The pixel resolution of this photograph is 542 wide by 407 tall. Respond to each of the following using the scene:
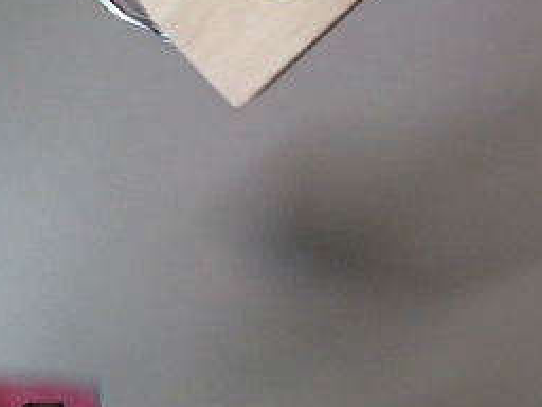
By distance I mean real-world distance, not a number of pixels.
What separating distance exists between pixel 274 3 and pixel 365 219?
0.156m

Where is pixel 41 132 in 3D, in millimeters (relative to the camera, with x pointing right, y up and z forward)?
(-166, 53, 620)

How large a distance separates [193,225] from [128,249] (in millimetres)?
65

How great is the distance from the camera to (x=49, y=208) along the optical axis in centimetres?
65.3

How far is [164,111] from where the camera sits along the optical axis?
56.8cm

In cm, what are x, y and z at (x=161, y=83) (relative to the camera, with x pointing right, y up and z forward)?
(-7.2, 8.1, 55.9)

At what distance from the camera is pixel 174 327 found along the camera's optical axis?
0.661 meters

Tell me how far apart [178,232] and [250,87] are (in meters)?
0.139

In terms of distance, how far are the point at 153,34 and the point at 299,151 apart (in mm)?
122

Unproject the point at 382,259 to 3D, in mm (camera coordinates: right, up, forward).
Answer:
(76, -37, 557)

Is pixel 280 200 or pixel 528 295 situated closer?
pixel 528 295

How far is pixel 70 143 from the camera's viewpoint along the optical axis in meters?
0.614

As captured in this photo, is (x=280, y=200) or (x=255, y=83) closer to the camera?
(x=255, y=83)

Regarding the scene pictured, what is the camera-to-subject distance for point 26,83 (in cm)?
60.4

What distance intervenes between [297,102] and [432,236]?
12.4 centimetres

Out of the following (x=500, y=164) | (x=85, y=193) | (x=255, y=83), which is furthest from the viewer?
(x=85, y=193)

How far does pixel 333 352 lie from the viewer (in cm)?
61.2

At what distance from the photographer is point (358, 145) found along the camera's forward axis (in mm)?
523

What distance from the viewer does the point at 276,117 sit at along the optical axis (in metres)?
0.537

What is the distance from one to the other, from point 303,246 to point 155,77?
0.154 metres

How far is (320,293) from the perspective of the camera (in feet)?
1.937

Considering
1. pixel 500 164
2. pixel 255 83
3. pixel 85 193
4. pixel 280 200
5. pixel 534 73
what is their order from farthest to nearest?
pixel 85 193
pixel 280 200
pixel 255 83
pixel 500 164
pixel 534 73

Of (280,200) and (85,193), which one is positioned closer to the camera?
(280,200)
